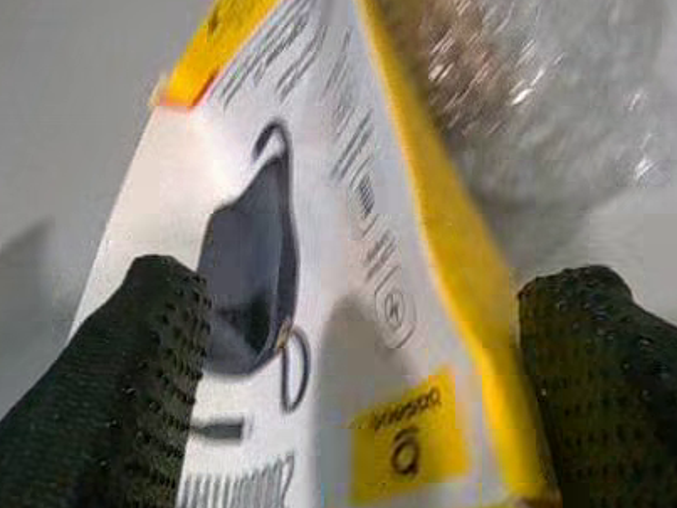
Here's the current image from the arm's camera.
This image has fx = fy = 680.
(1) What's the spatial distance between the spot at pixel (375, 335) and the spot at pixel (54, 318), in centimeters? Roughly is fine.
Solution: 14
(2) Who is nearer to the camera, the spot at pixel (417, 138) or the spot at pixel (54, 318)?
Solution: spot at pixel (417, 138)
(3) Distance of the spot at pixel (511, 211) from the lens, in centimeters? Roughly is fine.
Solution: 16
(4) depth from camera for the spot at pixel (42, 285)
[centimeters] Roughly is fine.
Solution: 23
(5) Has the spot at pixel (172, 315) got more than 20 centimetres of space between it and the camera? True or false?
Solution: False.
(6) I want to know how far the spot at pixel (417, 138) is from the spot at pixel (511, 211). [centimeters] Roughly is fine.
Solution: 6
